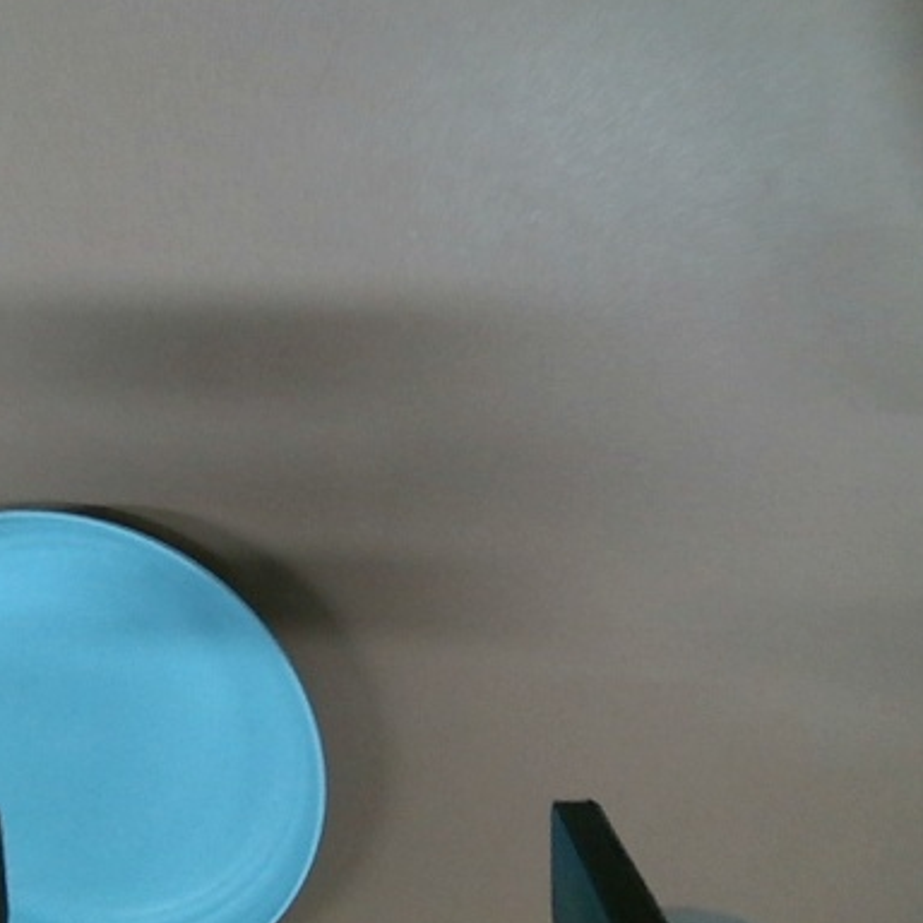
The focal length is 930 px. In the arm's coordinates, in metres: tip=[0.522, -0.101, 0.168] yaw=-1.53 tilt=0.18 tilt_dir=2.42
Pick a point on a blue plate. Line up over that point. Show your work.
Blue plate: at (51, 667)
Where the gripper would land: (366, 530)
Offset right in the image ≈ -0.120 m
Offset up in the image ≈ -0.058 m
Image right, in the arm's axes = (cos(yaw), sin(yaw)) = (cos(-1.53), sin(-1.53)) = (0.041, -0.999)
Image up, in the arm's axes = (-sin(yaw), cos(yaw)) = (0.999, 0.041)
Move = offset right × image right + offset up × image up = -0.120 × (0.041, -0.999) + (-0.058) × (0.999, 0.041) = (-0.063, 0.118) m
Target = tip + move = (0.522, -0.101) + (-0.063, 0.118) = (0.459, 0.017) m
Distance to move = √((-0.063)² + 0.118²) = 0.134 m
Lined up before moving (within 0.02 m)? 0.134 ≥ 0.02, so no
